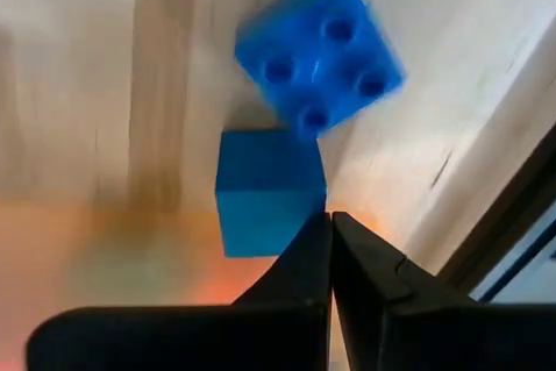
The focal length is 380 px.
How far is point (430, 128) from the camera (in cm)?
13.0
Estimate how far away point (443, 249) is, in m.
0.169
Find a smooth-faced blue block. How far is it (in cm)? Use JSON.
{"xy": [271, 186], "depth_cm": 10.0}
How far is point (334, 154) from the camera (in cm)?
13.2
